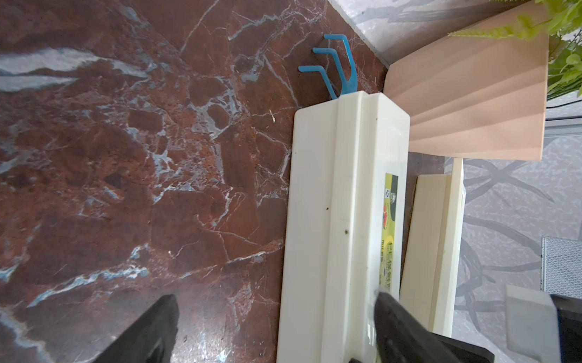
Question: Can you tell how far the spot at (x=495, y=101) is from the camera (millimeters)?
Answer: 297

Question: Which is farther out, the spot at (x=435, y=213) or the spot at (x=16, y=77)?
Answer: spot at (x=435, y=213)

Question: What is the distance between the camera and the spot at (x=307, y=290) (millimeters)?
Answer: 222

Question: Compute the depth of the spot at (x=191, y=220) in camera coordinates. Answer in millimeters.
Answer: 173

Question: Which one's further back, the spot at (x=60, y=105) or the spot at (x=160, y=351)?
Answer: spot at (x=60, y=105)

